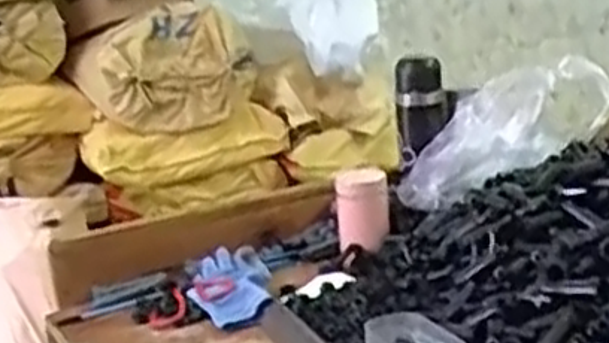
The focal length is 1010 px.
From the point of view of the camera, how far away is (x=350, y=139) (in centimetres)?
236.1

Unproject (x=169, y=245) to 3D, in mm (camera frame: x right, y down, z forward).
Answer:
(-164, 90, 1224)

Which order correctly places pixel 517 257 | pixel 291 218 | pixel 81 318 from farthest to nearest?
pixel 291 218 → pixel 81 318 → pixel 517 257

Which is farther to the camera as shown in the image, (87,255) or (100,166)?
(100,166)

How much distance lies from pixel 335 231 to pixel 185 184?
975 millimetres

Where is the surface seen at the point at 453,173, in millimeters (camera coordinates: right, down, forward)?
(180, 3, 1219)

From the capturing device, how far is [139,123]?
2.207m

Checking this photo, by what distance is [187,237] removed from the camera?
1232 mm

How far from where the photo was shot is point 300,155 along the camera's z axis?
2306 millimetres

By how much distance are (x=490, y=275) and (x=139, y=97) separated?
1.284 metres

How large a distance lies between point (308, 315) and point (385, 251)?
0.150m

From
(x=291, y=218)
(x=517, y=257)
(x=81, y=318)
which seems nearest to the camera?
(x=517, y=257)

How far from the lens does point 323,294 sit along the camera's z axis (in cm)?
113.1

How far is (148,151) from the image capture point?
2193 millimetres

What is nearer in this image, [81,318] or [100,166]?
[81,318]

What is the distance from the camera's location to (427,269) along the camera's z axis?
1107 mm

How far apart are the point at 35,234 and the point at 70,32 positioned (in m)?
0.576

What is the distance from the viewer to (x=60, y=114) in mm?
2199

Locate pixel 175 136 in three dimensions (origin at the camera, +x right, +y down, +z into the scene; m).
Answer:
(-0.280, -0.076, 2.183)

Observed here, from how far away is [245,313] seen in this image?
109.6 centimetres

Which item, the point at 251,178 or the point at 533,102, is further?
the point at 251,178

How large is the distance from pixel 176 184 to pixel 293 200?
0.945 meters

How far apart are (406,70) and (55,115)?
113.6 cm
